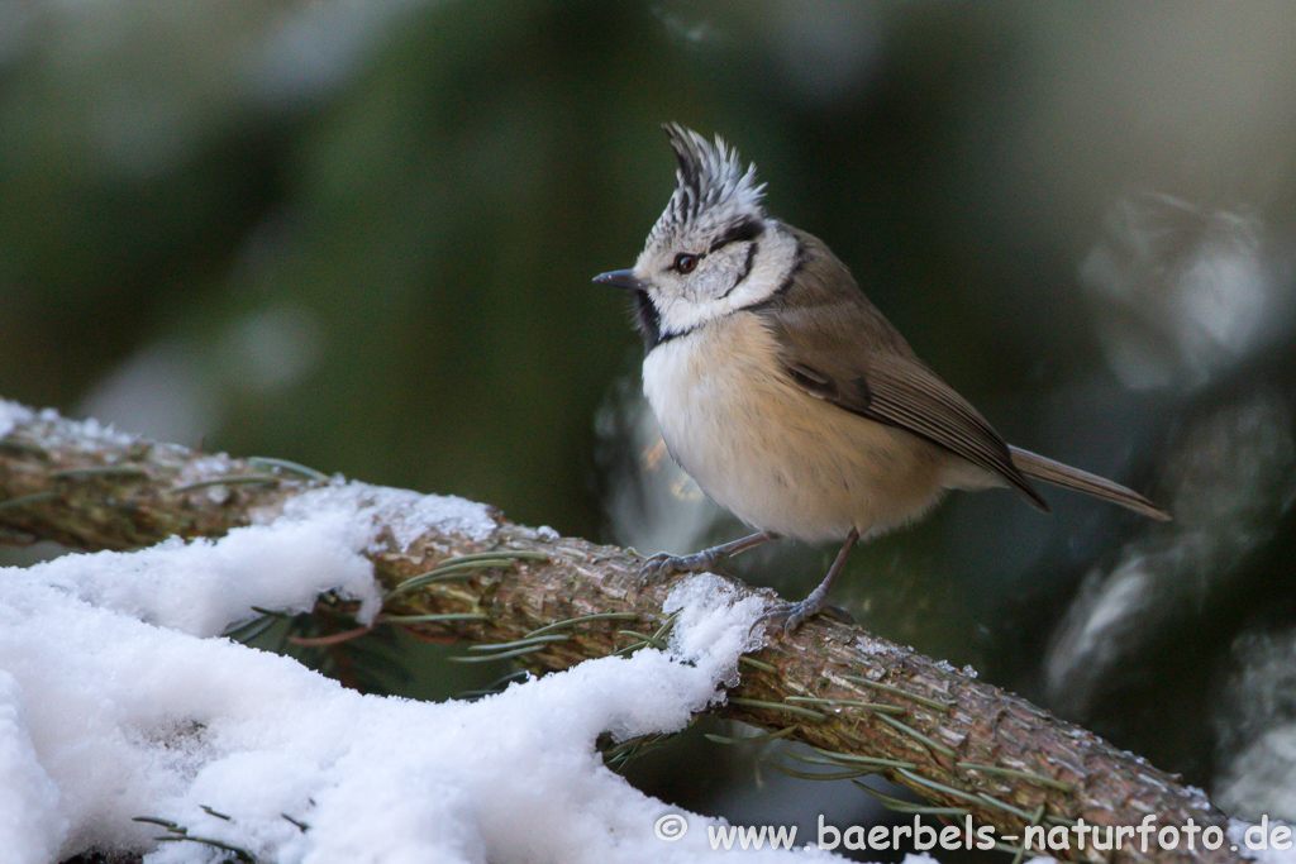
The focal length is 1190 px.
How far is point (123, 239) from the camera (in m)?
0.208
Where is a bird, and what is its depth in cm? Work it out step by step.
Position in the image: (800, 382)
Opposite edges: (648, 234), (1153, 519)
Size in pixels = √((1153 − 648)² + (519 − 234)²) = 580 px
True size ≈ 10.3 cm
Depth = focal length × true size / size in pixels = 1190 × 10.3 / 580 = 21.1 cm
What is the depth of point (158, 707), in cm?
13.8
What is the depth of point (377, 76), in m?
0.198
